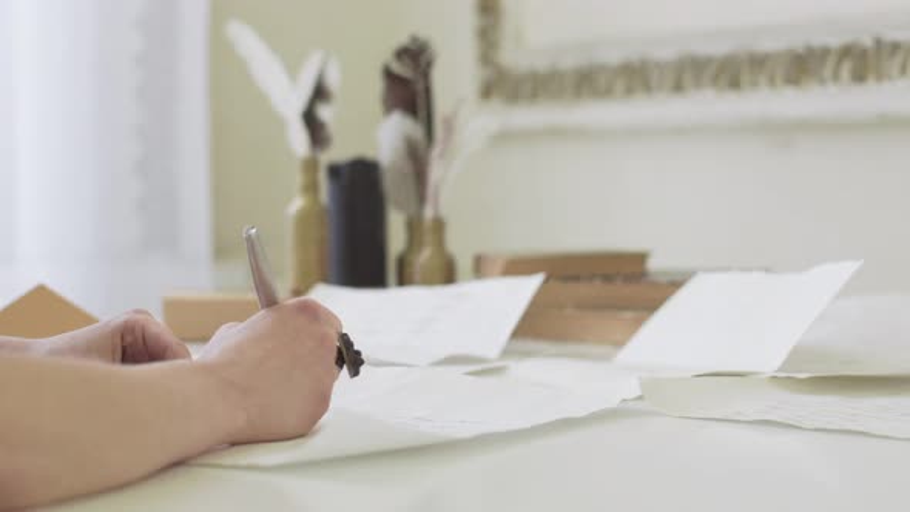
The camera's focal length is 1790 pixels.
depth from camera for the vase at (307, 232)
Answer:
199 centimetres
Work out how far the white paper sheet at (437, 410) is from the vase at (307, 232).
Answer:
82 centimetres
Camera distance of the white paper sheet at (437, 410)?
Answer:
120 centimetres
